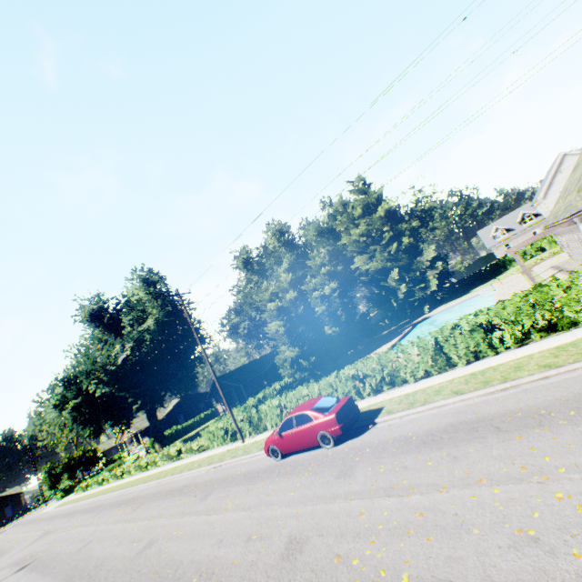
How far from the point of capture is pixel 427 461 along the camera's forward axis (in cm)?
712

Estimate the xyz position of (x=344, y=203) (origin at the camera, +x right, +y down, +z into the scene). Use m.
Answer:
(9.00, -14.84, 49.22)

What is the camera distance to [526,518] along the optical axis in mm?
4414

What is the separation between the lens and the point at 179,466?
2358 cm

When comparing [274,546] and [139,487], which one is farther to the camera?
[139,487]

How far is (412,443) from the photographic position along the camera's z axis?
8367 millimetres

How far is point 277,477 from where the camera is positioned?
432 inches

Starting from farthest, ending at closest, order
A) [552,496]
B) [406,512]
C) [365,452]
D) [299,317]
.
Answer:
1. [299,317]
2. [365,452]
3. [406,512]
4. [552,496]

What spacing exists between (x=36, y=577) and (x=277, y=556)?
16.3m

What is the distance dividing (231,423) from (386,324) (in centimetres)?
4060

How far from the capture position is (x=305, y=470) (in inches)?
407

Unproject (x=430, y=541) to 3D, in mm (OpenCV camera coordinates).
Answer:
(2346, 4211, 4891)

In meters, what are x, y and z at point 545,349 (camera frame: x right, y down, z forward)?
(8.44, 1.95, 9.66)

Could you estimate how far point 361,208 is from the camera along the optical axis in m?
47.2

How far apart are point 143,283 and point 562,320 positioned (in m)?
37.9

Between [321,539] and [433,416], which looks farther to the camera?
[433,416]

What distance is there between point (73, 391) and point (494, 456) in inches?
1654

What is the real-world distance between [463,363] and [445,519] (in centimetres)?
822

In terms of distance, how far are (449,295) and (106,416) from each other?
5443 centimetres

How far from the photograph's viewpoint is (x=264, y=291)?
110 ft

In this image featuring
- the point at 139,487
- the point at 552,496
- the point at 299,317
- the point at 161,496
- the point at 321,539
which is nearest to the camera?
the point at 552,496

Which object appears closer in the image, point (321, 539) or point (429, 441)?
point (321, 539)

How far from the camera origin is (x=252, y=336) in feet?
179
